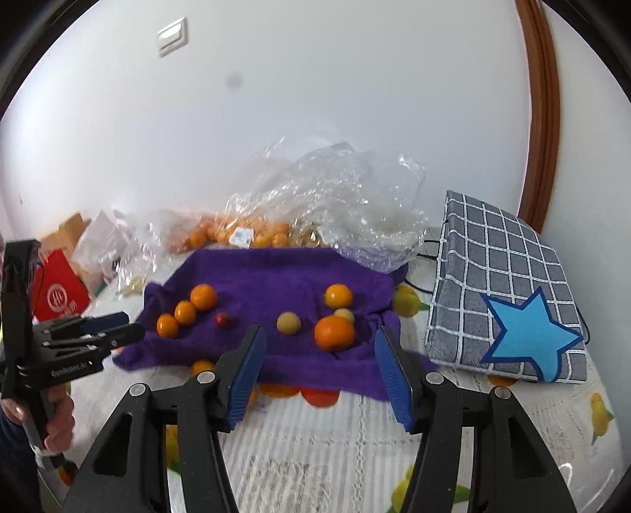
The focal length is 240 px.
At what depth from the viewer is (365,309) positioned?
0.29 meters

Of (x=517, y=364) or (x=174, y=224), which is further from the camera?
(x=174, y=224)

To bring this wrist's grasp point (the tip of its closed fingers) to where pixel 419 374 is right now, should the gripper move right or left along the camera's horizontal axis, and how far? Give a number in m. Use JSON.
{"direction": "right", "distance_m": 0.035}

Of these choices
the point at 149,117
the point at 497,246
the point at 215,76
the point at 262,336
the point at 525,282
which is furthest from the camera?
the point at 149,117

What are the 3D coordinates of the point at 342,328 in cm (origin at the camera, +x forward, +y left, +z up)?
(23.7, -2.2, -6.0)

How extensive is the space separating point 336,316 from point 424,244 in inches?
9.96

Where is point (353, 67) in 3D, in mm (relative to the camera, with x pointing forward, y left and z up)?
(337, -62, 376)

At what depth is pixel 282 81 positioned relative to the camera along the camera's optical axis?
369mm

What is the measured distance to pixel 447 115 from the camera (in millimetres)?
363

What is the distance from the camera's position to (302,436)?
0.586ft

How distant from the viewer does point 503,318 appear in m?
0.24

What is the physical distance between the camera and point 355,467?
0.15m

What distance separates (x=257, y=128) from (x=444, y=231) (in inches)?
16.20

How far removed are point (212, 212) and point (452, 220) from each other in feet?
1.73

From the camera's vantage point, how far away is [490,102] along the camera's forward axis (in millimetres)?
316

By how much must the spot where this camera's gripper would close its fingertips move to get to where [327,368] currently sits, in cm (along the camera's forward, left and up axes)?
(7.7, -0.5, -5.3)

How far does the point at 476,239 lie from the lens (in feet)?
1.07

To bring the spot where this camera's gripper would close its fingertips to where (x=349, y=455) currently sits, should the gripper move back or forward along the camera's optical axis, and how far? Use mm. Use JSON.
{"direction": "forward", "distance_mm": 31}

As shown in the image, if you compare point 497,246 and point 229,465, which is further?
point 497,246

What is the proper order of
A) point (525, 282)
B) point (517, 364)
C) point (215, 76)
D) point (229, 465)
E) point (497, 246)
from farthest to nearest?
point (215, 76) → point (497, 246) → point (525, 282) → point (517, 364) → point (229, 465)

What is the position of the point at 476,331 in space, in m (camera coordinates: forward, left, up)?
(0.229, -0.178, -0.072)

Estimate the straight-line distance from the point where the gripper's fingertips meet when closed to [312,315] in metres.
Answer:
0.17

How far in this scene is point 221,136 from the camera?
0.45 meters

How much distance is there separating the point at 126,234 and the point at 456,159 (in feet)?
2.90

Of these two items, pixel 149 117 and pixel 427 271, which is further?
pixel 149 117

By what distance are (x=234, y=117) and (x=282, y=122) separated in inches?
4.33

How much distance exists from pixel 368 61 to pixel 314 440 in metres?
0.56
